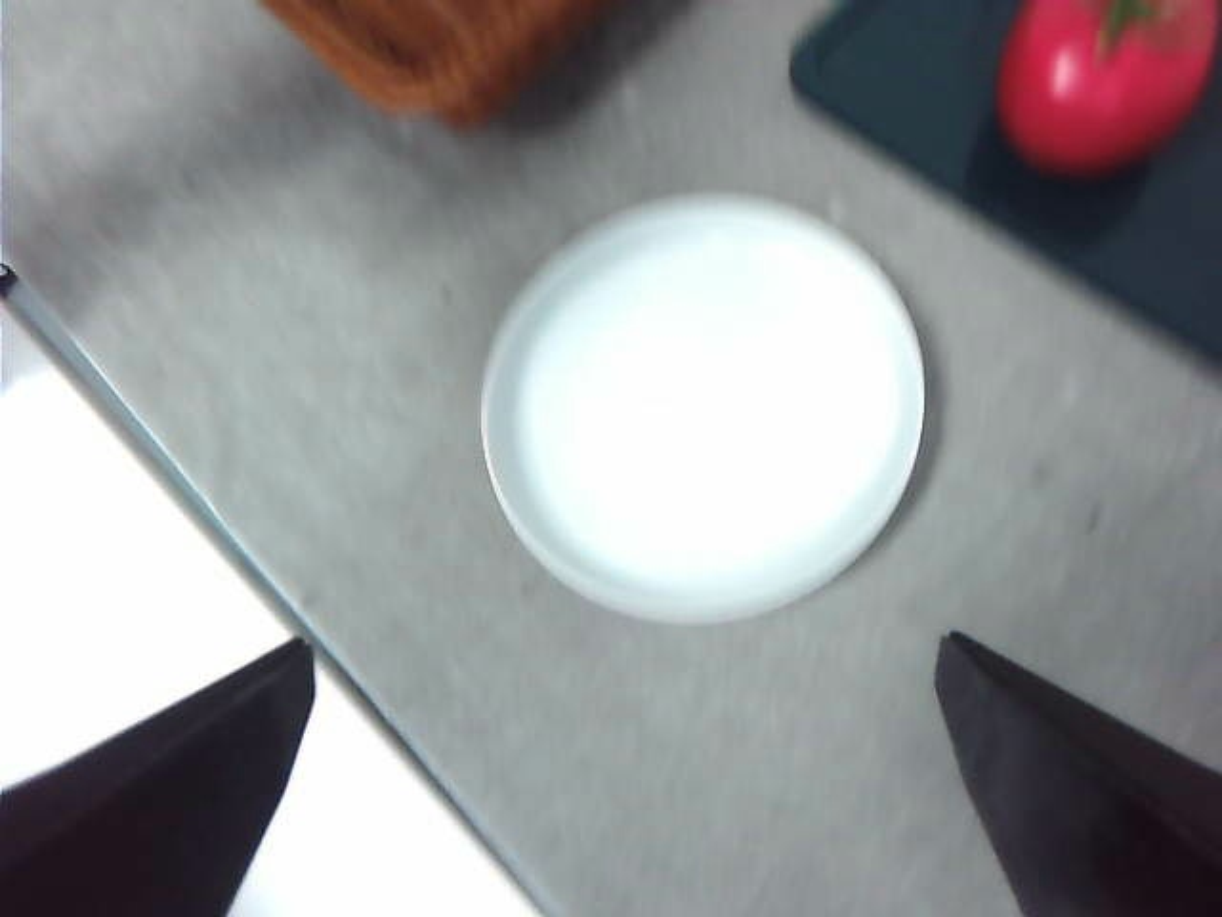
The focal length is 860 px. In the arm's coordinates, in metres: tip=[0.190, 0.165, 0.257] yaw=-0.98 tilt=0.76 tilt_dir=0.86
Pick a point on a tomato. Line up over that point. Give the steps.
Tomato: pixel (1100, 81)
Spot straight below the gripper: (768, 736)
Gap right in the image: about 0.137 m
Gap up in the image: about 0.225 m
Image right, in the arm's axes = (cos(yaw), sin(yaw)) = (cos(-0.98), sin(-0.98)) = (0.557, -0.830)
Image up, in the arm's axes = (-sin(yaw), cos(yaw)) = (0.830, 0.557)
Move = gap right * image right + gap up * image up = 0.137 * (0.557, -0.830) + 0.225 * (0.830, 0.557) = (0.263, 0.012) m
New position = tip + move = (0.190, 0.165) + (0.263, 0.012) = (0.453, 0.177) m
Distance to move = sqrt(0.263^2 + 0.012^2) = 0.263 m
Lined up before moving (within 0.02 m)? 0.263 >= 0.02, so no
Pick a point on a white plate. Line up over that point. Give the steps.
White plate: pixel (707, 381)
Spot straight below the gripper: (768, 736)
Gap right in the image: about -0.018 m
Gap up in the image: about 0.148 m
Image right, in the arm's axes = (cos(yaw), sin(yaw)) = (cos(-0.98), sin(-0.98)) = (0.557, -0.830)
Image up, in the arm's axes = (-sin(yaw), cos(yaw)) = (0.830, 0.557)
Move = gap right * image right + gap up * image up = -0.018 * (0.557, -0.830) + 0.148 * (0.830, 0.557) = (0.113, 0.097) m
New position = tip + move = (0.190, 0.165) + (0.113, 0.097) = (0.303, 0.262) m
Distance to move = sqrt(0.113^2 + 0.097^2) = 0.149 m
Lined up before moving (within 0.02 m)? 0.149 >= 0.02, so no
